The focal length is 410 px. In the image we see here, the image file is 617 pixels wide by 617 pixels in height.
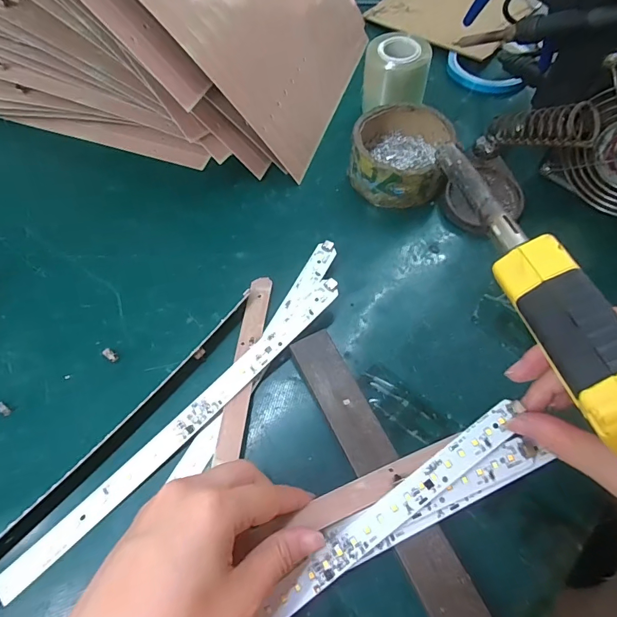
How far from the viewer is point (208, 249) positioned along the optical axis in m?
0.358

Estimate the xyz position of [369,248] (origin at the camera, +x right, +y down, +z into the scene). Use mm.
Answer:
(52, -51, 351)

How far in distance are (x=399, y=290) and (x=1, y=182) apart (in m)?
0.398

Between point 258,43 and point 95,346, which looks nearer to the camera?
point 95,346

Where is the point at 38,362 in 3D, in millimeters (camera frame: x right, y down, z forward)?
(-206, 41, 314)

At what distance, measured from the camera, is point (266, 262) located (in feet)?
1.144

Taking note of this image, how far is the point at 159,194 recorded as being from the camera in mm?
390

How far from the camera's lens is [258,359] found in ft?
0.967

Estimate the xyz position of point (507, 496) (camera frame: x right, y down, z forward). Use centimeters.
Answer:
(12.5, 11.8, 25.8)

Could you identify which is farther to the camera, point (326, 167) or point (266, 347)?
point (326, 167)

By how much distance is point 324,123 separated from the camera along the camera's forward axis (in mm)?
415

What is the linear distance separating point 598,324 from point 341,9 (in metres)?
0.450

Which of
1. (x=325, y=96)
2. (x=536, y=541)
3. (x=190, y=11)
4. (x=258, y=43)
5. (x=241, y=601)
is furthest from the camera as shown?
(x=325, y=96)

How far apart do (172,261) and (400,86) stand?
0.269m

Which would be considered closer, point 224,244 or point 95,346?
point 95,346

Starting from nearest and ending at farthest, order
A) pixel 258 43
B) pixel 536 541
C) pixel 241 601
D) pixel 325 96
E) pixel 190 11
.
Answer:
pixel 241 601
pixel 536 541
pixel 190 11
pixel 258 43
pixel 325 96

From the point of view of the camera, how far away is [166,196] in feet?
1.275

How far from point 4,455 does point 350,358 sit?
9.87 inches

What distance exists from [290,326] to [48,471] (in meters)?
0.189

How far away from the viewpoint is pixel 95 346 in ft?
1.043

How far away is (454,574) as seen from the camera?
0.763ft

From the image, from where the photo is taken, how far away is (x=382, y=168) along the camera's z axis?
338 millimetres

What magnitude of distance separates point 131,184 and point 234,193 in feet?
0.338
